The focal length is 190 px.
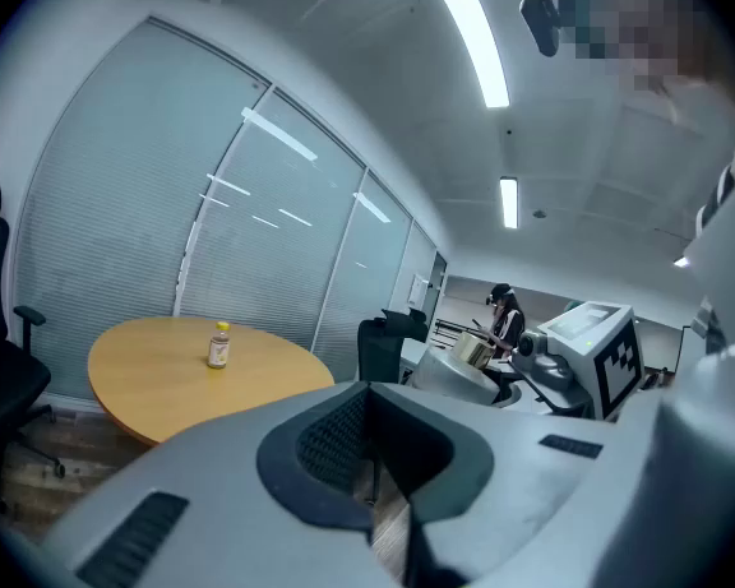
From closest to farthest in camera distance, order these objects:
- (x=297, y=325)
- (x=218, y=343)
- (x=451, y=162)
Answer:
(x=218, y=343) → (x=297, y=325) → (x=451, y=162)

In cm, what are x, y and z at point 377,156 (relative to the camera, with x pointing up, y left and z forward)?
(150.2, -10.3, 182.9)

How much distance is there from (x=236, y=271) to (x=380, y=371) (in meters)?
1.160

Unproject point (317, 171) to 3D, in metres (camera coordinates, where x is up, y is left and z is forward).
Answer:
(0.995, 0.410, 1.381)

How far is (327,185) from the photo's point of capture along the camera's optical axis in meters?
1.483

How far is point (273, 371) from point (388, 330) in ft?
2.189

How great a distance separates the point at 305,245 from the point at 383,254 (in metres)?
1.026

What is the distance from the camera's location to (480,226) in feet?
12.327

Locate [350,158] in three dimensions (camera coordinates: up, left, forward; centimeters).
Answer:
(127.1, 16.3, 158.3)

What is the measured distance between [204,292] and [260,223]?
583 mm

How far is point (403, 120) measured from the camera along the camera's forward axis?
1.940 meters

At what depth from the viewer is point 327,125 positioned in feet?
4.206

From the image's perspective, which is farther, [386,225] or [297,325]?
[386,225]

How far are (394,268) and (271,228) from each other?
163.4 cm

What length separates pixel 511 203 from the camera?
82.02 inches

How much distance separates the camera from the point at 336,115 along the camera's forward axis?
4.400ft

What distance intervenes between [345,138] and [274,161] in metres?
0.723

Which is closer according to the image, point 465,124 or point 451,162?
point 465,124

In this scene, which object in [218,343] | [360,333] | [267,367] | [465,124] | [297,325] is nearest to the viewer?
[218,343]

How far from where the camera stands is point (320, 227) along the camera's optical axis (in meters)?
1.540

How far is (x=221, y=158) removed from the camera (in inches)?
33.76

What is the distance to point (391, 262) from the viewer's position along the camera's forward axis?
239.6 centimetres
